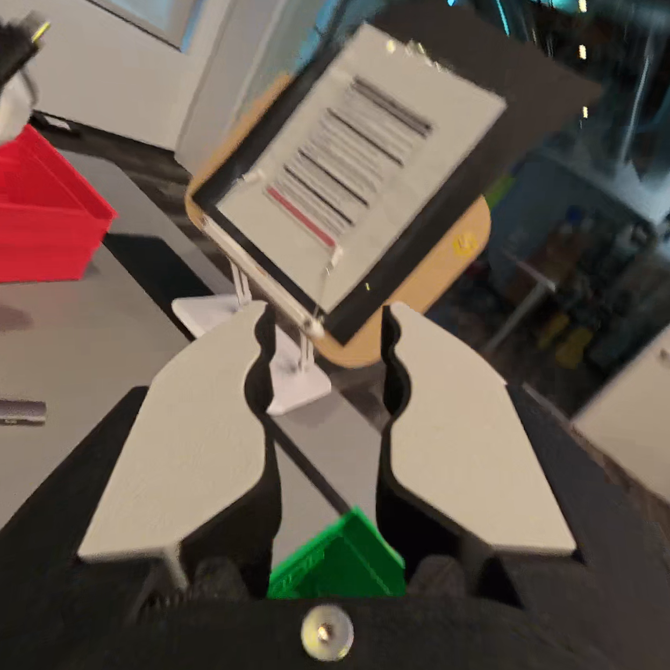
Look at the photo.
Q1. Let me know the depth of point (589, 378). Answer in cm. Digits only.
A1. 390.3

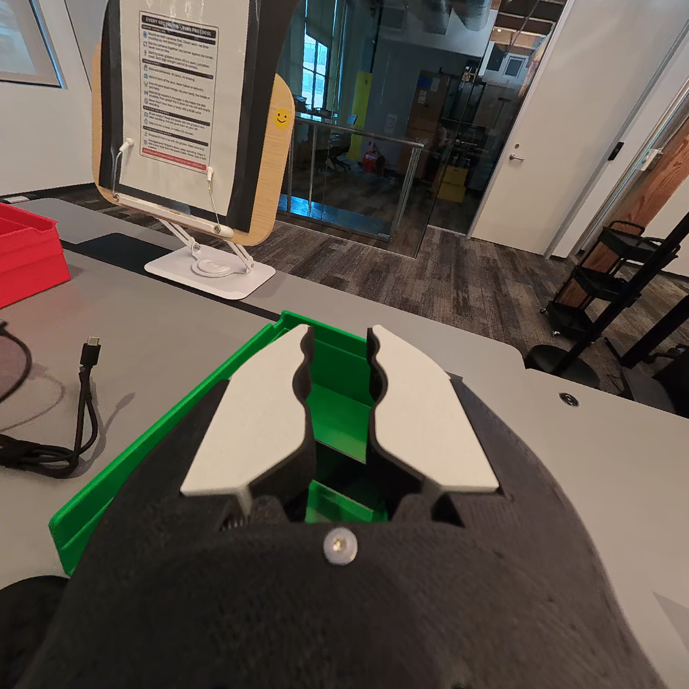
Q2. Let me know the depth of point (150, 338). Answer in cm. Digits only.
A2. 44.5

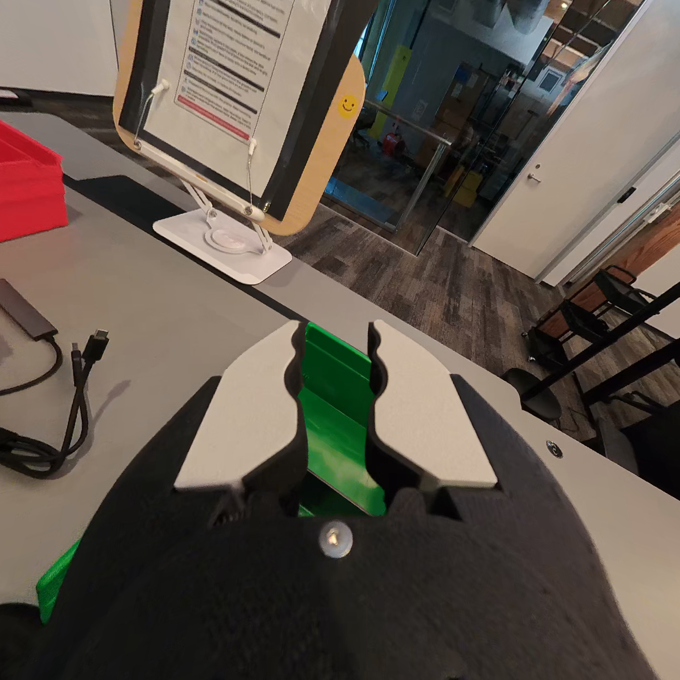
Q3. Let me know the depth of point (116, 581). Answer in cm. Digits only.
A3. 4.8

